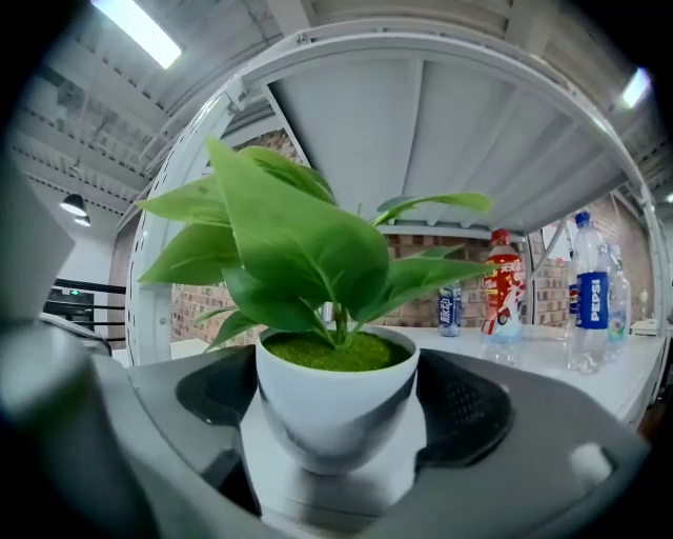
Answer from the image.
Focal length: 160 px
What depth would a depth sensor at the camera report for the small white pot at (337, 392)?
Somewhere near 5 cm.
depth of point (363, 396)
About 5 cm.
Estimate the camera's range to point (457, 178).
It's about 31 cm away.
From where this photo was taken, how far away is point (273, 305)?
7 cm, roughly.
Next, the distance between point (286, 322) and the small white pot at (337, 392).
Somewhere around 4 cm.
